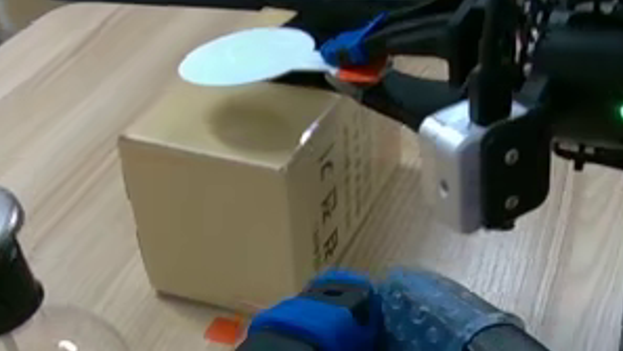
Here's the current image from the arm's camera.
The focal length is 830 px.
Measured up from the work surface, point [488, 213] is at 126 millimeters.
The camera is 319 millimeters above the work surface.
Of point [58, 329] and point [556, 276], point [556, 276] is lower.
